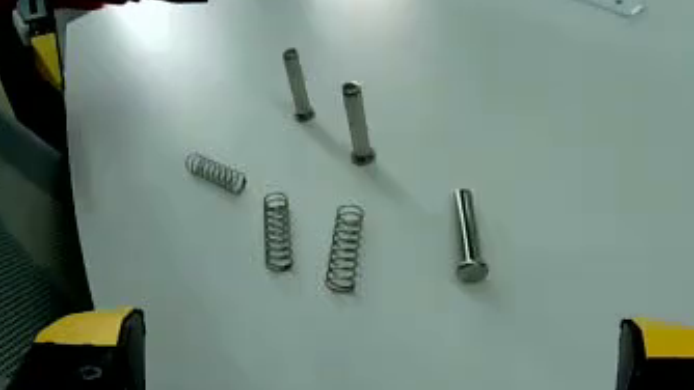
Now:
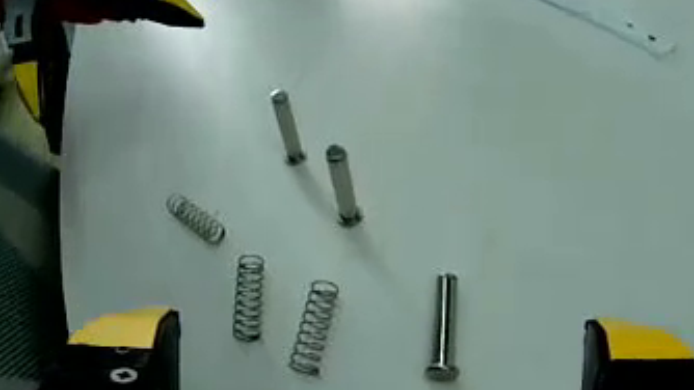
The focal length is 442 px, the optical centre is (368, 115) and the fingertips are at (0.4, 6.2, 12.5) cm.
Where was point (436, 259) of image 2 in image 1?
[449, 184]
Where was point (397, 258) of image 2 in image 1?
[414, 184]
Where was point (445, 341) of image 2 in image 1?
[470, 242]
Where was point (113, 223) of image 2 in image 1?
[129, 188]
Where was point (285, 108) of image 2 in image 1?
[295, 64]
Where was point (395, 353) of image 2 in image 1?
[424, 263]
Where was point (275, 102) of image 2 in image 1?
[286, 58]
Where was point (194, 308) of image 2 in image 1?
[216, 257]
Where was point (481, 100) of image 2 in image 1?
[471, 58]
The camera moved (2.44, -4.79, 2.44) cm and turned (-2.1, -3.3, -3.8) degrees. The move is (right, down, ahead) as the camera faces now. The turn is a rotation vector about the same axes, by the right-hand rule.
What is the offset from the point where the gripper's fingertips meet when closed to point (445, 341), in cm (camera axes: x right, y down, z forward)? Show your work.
Match in image 1: (470, 242)
Lens distortion: too large to triangulate
Depth ≈ 19.9 cm
Right of the camera ≈ 3.9 cm
Down from the camera ≈ 11.4 cm
Offset = (right, down, depth) - fingertips = (3.9, 11.4, 19.9) - (0.4, 6.2, 12.5) = (3.5, 5.2, 7.4) cm
Is that point where the fingertips would close? no
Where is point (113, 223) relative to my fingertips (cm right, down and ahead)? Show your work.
Match in image 1: (129, 188)
Lens distortion: too large to triangulate
Depth ≈ 28.4 cm
Right of the camera ≈ -19.1 cm
Down from the camera ≈ 8.1 cm
Offset = (right, down, depth) - fingertips = (-19.1, 8.1, 28.4) - (0.4, 6.2, 12.5) = (-19.5, 1.9, 15.9) cm
Is that point where the fingertips would close? no
